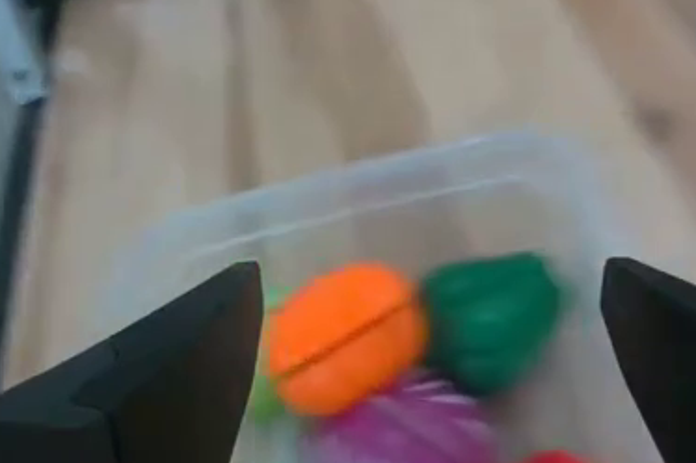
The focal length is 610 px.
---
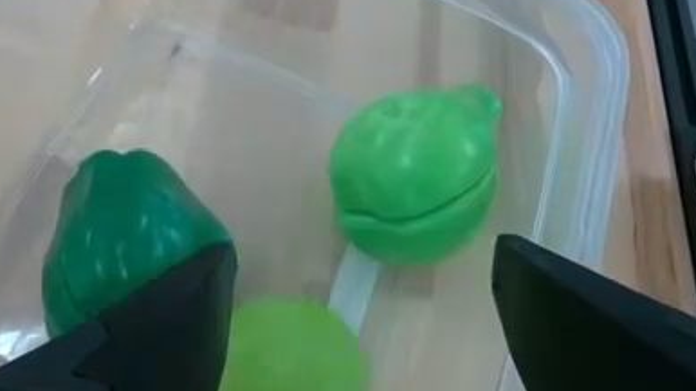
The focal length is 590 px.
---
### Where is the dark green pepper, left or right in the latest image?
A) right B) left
B)

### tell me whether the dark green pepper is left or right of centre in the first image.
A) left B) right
B)

